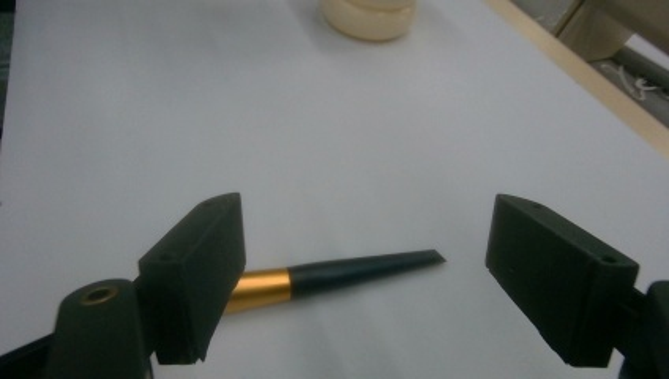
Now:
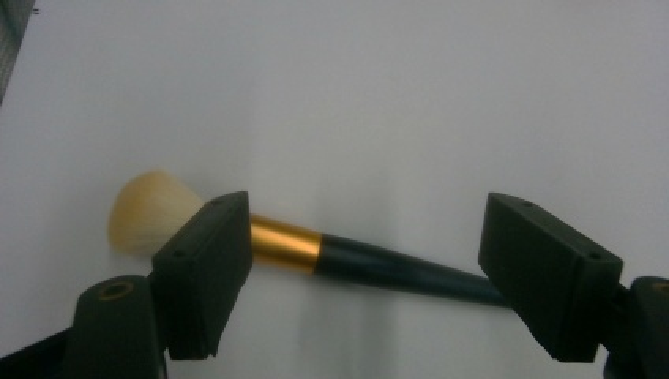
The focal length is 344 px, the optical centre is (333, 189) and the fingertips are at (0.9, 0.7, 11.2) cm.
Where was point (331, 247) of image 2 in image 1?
[298, 273]
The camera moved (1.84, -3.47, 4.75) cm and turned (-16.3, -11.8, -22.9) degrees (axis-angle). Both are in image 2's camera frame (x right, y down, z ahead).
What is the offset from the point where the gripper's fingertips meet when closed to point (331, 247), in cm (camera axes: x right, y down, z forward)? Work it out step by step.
Same point in image 1: (298, 273)
Lens distortion: small
With the camera's turn undone = (298, 273) rotated by (16.3, 11.8, 22.9) degrees = (358, 170)
Parallax in y = 170 - 247 = -77 px
Pixels from centre = 170 - 189 = -19 px
Depth = (focal length · move down - pixels from centre · move ahead) / parallax = (344 · (-3.47) - (-19) · 4.75) / (-77) = (-1193.68 - (-90.25)) / (-77) = -1103.43 / (-77) = 14.3 cm
Right of the camera = (x - centre x) · depth / focal length = (331 - 333) · 14.3 / 344 = -0.1 cm
Down from the camera = (y - centre y) · depth / focal length = (247 - 189) · 14.3 / 344 = 2.4 cm
From the fingertips = (right, down, depth) - fingertips = (-0.1, 2.4, 14.3) - (0.9, 0.7, 11.2) = (-1.0, 1.7, 3.1) cm
Would the fingertips close on that exact spot? no
